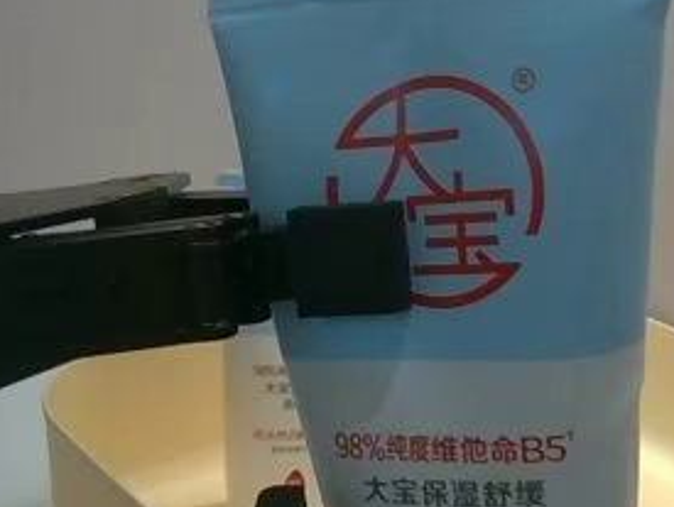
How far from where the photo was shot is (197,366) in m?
0.50

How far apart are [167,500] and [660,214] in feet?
1.06

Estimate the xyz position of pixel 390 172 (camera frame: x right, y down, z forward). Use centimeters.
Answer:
(0.9, -1.3, 15.2)

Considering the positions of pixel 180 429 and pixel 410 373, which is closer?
pixel 410 373

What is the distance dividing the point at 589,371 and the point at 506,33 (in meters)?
0.06

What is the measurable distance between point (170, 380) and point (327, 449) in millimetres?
323

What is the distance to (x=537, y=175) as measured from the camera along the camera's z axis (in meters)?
0.15

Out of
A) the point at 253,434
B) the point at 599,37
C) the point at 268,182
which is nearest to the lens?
the point at 599,37

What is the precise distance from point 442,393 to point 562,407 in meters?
0.02

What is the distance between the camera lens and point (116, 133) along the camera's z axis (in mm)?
777

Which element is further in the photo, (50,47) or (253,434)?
(50,47)

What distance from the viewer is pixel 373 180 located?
0.504 feet

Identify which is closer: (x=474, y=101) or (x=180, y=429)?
(x=474, y=101)

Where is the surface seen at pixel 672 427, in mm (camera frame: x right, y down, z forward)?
(198, 102, 544)

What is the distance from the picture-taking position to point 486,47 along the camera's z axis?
0.470 feet

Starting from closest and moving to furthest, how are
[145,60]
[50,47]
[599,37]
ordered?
[599,37] → [50,47] → [145,60]

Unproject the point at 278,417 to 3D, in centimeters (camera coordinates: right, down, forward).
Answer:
(-2.4, 7.0, 41.1)

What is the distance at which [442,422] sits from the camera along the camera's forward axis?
6.24 inches

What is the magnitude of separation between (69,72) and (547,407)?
64.5cm

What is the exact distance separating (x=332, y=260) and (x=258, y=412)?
266 millimetres

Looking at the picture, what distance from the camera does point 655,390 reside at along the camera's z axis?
1.818 feet

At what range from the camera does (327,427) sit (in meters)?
0.17

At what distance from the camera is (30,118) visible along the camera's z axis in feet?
2.40
